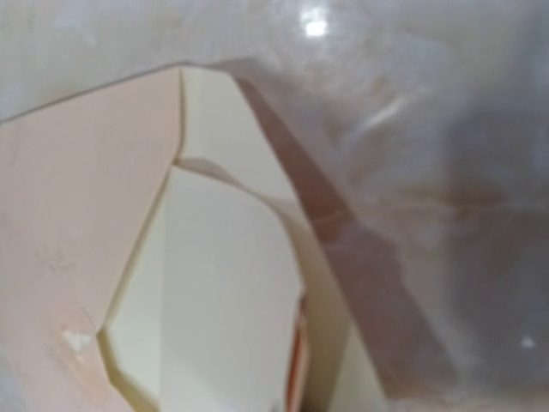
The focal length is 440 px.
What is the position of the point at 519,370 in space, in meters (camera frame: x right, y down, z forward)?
(0.063, 0.041, 0.097)

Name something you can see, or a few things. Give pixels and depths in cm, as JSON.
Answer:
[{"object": "pale pinkish envelope", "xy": [78, 241], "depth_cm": 12.7}, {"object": "cream letter", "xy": [232, 293], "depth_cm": 10.0}]

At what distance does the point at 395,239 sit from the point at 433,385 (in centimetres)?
4.2

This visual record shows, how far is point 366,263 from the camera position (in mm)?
103

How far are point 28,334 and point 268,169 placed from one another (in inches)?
4.69

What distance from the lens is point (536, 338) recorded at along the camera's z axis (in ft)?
0.309

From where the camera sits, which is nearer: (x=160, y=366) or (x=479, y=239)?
(x=479, y=239)

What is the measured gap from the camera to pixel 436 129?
9.1 centimetres

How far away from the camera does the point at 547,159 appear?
3.35 inches

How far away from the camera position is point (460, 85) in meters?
0.088

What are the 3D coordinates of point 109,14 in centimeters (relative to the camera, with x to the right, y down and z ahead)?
(-4.4, -5.2, 10.9)

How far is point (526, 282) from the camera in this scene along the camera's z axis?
9.2 cm

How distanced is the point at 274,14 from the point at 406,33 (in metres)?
0.030

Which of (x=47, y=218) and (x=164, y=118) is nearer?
(x=164, y=118)

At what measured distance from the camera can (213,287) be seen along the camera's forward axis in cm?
10.3

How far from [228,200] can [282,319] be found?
29 millimetres

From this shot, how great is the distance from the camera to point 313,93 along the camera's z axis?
0.098 metres
